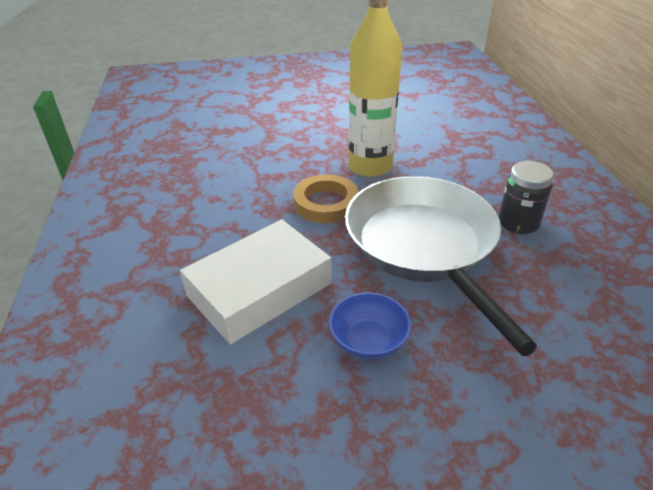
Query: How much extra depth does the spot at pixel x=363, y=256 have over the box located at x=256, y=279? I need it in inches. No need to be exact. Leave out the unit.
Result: 4
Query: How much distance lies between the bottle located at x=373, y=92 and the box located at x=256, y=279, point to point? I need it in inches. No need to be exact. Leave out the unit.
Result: 15
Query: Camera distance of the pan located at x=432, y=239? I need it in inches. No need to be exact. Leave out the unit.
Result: 33
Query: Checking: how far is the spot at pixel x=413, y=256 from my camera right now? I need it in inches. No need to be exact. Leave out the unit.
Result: 32
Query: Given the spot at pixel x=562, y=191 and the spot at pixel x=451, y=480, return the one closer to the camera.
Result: spot at pixel x=451, y=480
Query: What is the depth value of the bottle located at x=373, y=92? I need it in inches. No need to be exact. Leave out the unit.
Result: 35
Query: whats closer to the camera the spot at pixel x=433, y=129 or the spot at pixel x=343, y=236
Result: spot at pixel x=343, y=236
